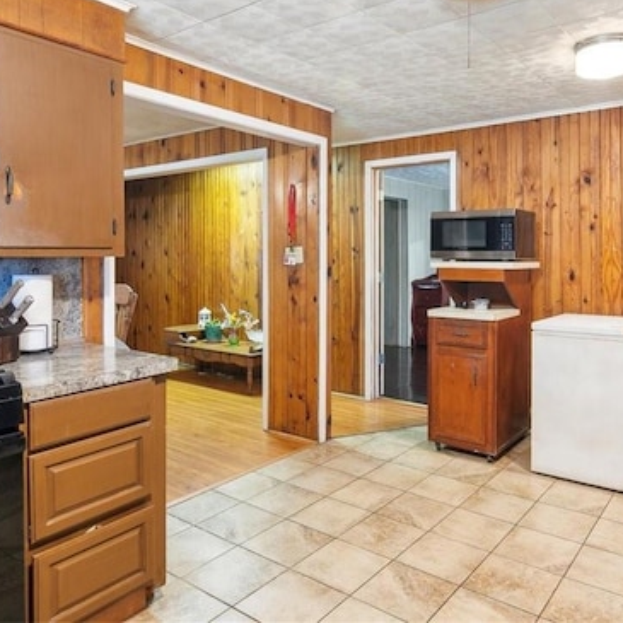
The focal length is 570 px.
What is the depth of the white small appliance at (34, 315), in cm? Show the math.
Opposite edges: (31, 273), (37, 351)
Physical span ~ 29.6 cm
Span in pixels = sqrt((37 - 31)**2 + (351 - 273)**2) = 78 px
Depth = focal length * physical span / span in pixels = 570 * 29.6 / 78 = 216.3 cm
